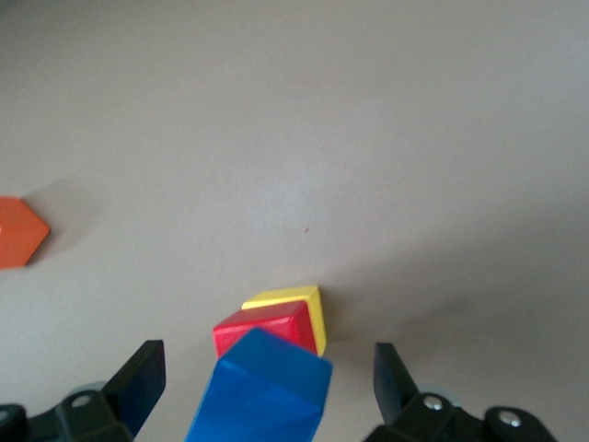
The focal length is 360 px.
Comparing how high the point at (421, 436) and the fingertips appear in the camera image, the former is lower.
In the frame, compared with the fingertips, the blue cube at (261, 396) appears lower.
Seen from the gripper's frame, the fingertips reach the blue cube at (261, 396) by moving 0.3 centimetres left, 0.6 centimetres down and 2.4 centimetres back.
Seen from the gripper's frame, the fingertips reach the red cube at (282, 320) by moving 0.3 centimetres right, 0.0 centimetres up and 3.6 centimetres forward.
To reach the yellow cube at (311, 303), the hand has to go right.
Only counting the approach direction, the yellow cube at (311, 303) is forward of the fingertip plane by 8.6 centimetres.
